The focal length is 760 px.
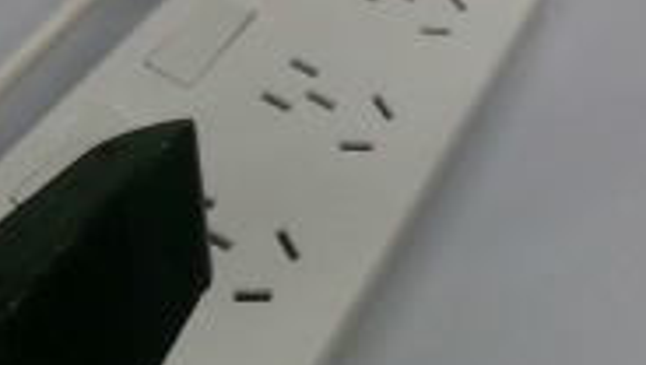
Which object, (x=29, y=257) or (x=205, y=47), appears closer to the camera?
(x=29, y=257)

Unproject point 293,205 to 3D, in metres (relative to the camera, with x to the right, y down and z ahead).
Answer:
(-0.006, 0.005, 0.182)

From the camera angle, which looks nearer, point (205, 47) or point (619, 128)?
point (205, 47)

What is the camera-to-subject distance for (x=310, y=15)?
20.9 centimetres

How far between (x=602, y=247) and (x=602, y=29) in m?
0.081

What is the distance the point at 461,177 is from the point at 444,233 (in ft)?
0.061

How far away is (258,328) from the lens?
16.9 cm

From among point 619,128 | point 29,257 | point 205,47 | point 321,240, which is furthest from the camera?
point 619,128

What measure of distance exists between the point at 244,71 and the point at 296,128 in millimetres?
21

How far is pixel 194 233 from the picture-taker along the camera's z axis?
98 millimetres

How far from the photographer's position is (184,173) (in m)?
0.095

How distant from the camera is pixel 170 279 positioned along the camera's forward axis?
93 millimetres

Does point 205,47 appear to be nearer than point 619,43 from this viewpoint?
Yes

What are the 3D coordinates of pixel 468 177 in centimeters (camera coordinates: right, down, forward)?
(4.2, -0.2, 21.7)

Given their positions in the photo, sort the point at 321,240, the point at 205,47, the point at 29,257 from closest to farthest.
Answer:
the point at 29,257 < the point at 321,240 < the point at 205,47

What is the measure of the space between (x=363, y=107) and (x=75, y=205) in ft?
0.400

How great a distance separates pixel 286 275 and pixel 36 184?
2.30 inches

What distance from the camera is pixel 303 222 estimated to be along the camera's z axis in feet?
0.592

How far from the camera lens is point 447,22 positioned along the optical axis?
0.211 m

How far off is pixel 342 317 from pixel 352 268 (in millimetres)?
11

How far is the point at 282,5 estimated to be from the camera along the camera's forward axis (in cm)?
21.0

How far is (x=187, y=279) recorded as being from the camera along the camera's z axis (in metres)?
0.097

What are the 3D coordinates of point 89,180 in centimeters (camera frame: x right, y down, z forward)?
(-2.4, -0.1, 8.5)
